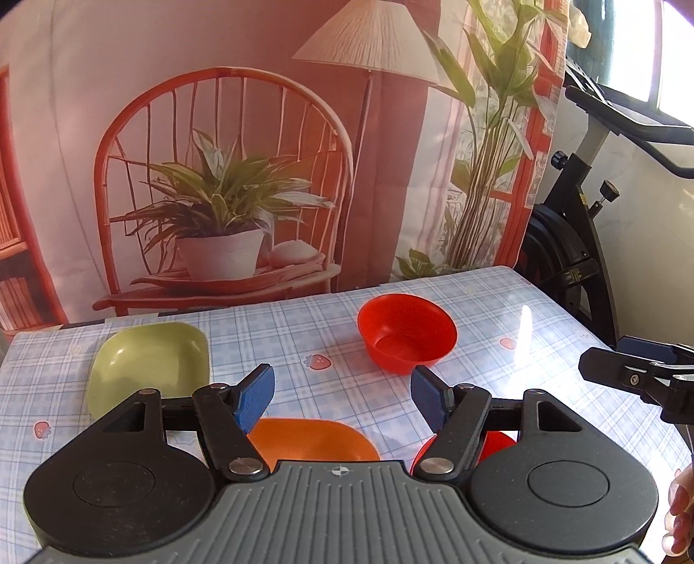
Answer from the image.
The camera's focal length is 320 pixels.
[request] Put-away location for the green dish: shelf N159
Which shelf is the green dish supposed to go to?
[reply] Shelf N159
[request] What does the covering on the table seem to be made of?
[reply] It looks like thin fabric or plastic sheeting.
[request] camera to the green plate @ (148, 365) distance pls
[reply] 330 millimetres.
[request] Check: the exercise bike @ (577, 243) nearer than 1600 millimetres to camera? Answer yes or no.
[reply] Yes.
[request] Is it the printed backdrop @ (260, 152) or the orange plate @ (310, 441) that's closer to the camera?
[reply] The orange plate.
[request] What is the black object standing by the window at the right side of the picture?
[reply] An exercise bike
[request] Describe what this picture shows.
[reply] A black robot gripper reaches over a table with a checked cover holding green, red and orange dishes, in front of a printed backdrop of a chair, plants and a lamp.
